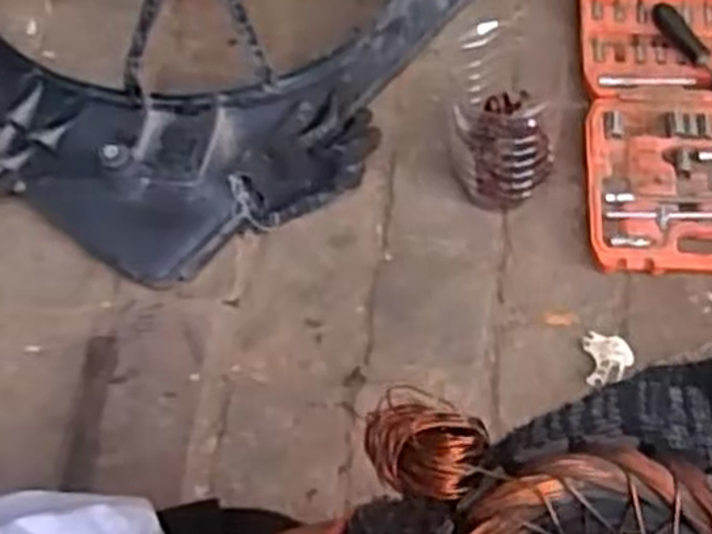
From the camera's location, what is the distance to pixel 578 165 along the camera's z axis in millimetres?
978

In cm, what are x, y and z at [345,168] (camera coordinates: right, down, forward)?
(-0.4, -9.2, 98.7)

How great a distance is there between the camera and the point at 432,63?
105.7 cm

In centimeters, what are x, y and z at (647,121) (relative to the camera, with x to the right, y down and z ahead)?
(29.6, -14.6, 98.2)

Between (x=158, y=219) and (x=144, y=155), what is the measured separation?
60 millimetres

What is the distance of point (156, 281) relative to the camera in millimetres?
974

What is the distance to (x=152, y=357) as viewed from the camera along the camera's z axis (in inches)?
37.10

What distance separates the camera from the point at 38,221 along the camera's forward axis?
3.346 ft

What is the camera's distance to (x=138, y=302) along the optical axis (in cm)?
97.4

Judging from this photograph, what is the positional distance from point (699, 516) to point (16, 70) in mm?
937

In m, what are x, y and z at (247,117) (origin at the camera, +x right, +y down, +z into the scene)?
(-0.094, -0.137, 0.984)

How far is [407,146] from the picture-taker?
100.8cm

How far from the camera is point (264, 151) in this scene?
3.151 ft

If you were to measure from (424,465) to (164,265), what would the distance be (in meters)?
0.773

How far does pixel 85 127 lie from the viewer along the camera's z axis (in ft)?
3.306
